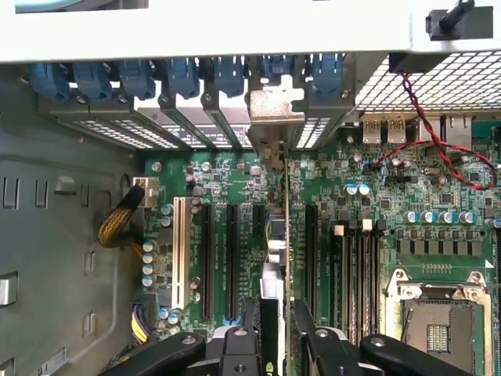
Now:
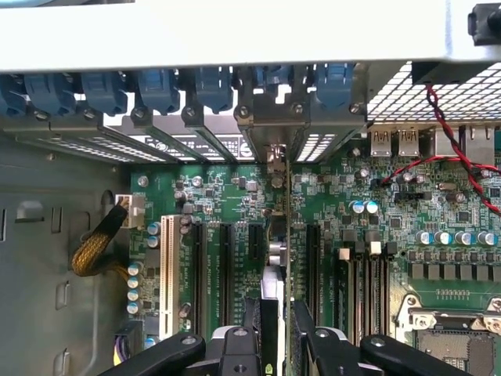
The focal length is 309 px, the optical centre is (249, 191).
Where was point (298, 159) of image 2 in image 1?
[297, 146]
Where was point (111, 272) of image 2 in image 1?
[128, 248]
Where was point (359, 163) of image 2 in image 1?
[353, 150]
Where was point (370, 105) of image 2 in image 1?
[360, 95]
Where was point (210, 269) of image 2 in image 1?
[218, 247]
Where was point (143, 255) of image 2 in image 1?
[156, 234]
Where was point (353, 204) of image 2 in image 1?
[347, 187]
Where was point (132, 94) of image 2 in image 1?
[159, 82]
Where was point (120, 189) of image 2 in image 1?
[137, 174]
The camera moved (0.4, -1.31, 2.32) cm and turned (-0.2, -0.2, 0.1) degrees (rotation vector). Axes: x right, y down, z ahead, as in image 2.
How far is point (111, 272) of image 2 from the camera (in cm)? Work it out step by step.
In image 1: (128, 248)
Lens distortion: small
With the camera's turn undone = (128, 248) rotated by (0.2, 0.2, -0.1) degrees = (129, 247)
Shift in y = 247 - 272 = -25 px
Pixels from centre = 247 - 191 = 56 px
Depth = (focal length * move down - pixels from centre * move ahead) / shift = (309 * (-1.31) - 56 * 2.32) / (-25) = (-404.79 - 129.92) / (-25) = -534.71 / (-25) = 21.4 cm
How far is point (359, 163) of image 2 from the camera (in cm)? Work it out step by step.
In image 1: (353, 150)
Lens distortion: small
With the camera's turn undone = (353, 150) rotated by (0.2, 0.2, -0.1) degrees = (354, 149)
Shift in y = 149 - 163 = -14 px
Pixels from centre = 149 - 191 = -42 px
Depth = (focal length * move down - pixels from centre * move ahead) / shift = (309 * (-1.31) - (-42) * 2.32) / (-14) = (-404.79 - (-97.44)) / (-14) = -307.35 / (-14) = 22.0 cm
